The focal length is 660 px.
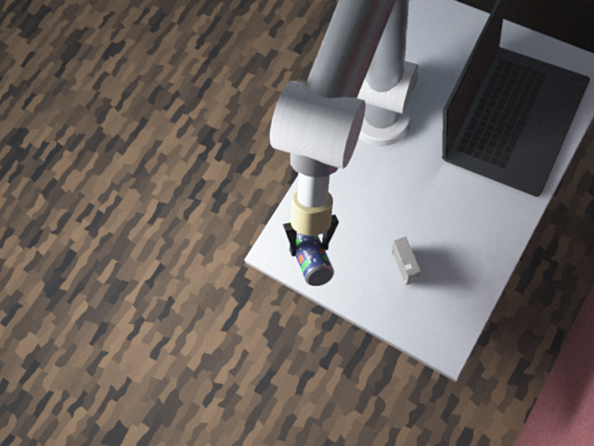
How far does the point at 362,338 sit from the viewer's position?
2.036m

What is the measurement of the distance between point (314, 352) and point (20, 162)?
1.272m

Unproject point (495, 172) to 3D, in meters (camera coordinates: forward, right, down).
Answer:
(1.483, 0.436, -0.112)

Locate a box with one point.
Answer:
[406, 260]

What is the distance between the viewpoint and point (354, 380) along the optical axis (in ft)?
6.542

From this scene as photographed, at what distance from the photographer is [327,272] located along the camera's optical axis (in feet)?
3.719

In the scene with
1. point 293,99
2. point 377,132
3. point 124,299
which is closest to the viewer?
point 293,99

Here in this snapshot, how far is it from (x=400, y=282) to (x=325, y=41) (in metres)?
0.621

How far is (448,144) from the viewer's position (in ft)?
4.827

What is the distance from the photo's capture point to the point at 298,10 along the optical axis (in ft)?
8.164

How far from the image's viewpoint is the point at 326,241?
3.826 ft

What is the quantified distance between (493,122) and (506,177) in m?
0.137

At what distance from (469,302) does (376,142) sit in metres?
0.411

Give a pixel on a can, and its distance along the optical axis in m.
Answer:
(313, 260), 1.131 m

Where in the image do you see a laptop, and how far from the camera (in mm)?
(509, 112), 1530 mm

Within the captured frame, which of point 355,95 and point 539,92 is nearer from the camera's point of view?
point 355,95

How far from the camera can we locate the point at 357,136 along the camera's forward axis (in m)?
1.019

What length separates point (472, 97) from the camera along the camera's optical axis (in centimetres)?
152.2

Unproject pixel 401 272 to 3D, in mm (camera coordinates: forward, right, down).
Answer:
(1420, 222, 106)

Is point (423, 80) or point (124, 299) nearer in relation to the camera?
point (423, 80)
